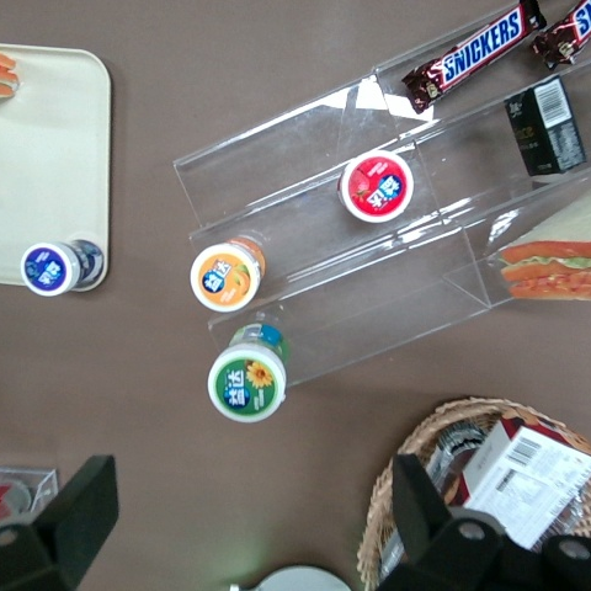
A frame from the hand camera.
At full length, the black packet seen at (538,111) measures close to 72 millimeters.
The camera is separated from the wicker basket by 508 millimeters.
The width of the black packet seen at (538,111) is 45 millimeters.
